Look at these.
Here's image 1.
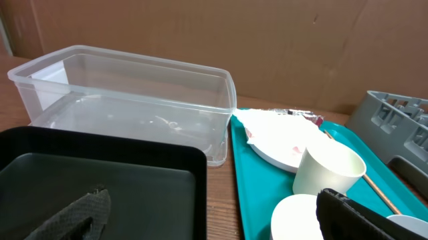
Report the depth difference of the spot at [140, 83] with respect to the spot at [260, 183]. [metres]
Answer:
0.13
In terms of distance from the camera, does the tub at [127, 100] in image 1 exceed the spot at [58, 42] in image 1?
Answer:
no
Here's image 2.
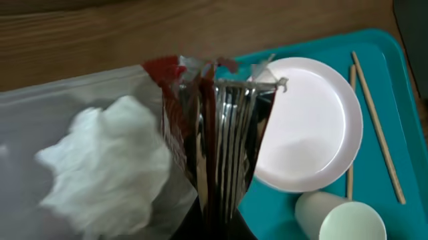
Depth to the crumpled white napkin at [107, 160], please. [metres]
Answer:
0.27
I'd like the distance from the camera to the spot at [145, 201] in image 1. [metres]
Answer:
0.27
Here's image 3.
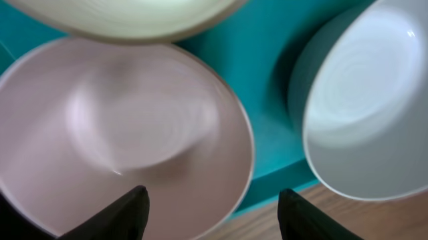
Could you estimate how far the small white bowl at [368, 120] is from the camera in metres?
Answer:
0.16
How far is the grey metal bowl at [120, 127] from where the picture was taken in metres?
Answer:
0.14
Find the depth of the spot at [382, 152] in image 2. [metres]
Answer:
0.32
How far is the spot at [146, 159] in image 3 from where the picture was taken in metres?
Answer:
0.15
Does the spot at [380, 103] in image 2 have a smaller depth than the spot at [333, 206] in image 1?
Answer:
no
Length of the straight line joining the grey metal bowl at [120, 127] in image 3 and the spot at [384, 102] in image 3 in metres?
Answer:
0.18
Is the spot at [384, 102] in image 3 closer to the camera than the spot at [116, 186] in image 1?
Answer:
yes
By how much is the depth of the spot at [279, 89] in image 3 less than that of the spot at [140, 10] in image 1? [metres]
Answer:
0.38
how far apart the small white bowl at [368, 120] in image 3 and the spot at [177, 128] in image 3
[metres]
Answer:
0.14
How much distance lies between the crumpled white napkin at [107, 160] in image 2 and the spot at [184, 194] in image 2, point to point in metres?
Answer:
0.11
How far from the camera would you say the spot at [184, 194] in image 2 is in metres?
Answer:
0.29
